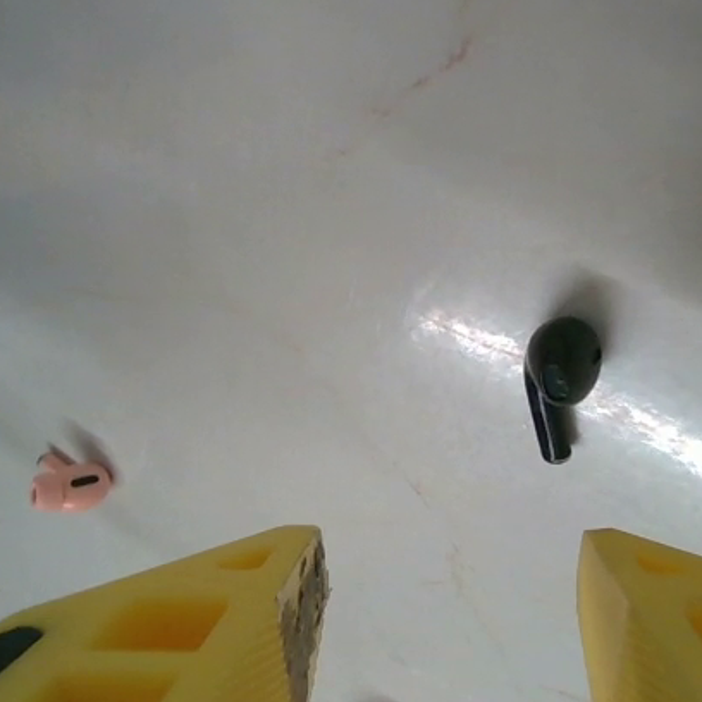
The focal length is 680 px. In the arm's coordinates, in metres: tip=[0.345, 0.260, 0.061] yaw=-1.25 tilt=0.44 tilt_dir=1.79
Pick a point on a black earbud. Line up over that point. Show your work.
Black earbud: at (558, 370)
Going straight down, the gripper lands at: (547, 406)
Offset right in the picture ≈ 0.004 m
Offset up in the picture ≈ 0.015 m
Picture right, in the arm's axes = (cos(yaw), sin(yaw)) = (cos(-1.25), sin(-1.25)) = (0.315, -0.949)
Picture up, in the arm's axes = (-sin(yaw), cos(yaw)) = (0.949, 0.315)
Move = offset right * picture right + offset up * picture up = 0.004 * (0.315, -0.949) + 0.015 * (0.949, 0.315) = (0.015, 0.001) m
Target = tip + move = (0.345, 0.260) + (0.015, 0.001) = (0.360, 0.261) m
Distance to move = sqrt(0.015^2 + 0.001^2) = 0.015 m
Lined up already (within 0.02 m)? 0.015 < 0.02, so yes
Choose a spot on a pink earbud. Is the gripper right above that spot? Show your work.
Pink earbud: at (66, 486)
Going straight down, the gripper lands at: (547, 406)
Offset right in the picture ≈ -0.149 m
Offset up in the picture ≈ -0.065 m
Picture right, in the arm's axes = (cos(yaw), sin(yaw)) = (cos(-1.25), sin(-1.25)) = (0.315, -0.949)
Picture up, in the arm's axes = (-sin(yaw), cos(yaw)) = (0.949, 0.315)
Move = offset right * picture right + offset up * picture up = -0.149 * (0.315, -0.949) + (-0.065) * (0.949, 0.315) = (-0.109, 0.121) m
Target = tip + move = (0.345, 0.260) + (-0.109, 0.121) = (0.236, 0.381) m
Distance to move = sqrt((-0.109)^2 + 0.121^2) = 0.163 m
Lined up (within 0.02 m)? 0.163 >= 0.02, so no
